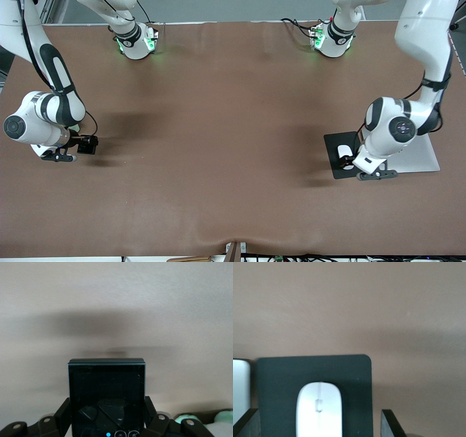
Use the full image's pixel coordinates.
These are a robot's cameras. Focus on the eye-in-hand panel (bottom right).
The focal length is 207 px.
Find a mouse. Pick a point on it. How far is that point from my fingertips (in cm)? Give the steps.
Where the fingertips would meet: at (320, 420), depth ≈ 16.4 cm
Mouse: at (319, 422), depth ≈ 26.4 cm
Ahead = object depth - fingertip depth = 26.4 - 16.4 = 10.0 cm
Right of the fingertips ≈ -0.7 cm
Down from the fingertips ≈ 4.1 cm
Distance = sqrt(ahead^2 + right^2 + down^2) = sqrt(10.0^2 + (-0.7)^2 + 4.1^2) = 10.8 cm
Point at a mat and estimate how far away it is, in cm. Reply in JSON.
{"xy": [315, 372], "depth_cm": 27.3}
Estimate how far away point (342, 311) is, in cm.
26.6
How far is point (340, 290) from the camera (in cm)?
26.5
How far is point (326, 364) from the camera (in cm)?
27.1
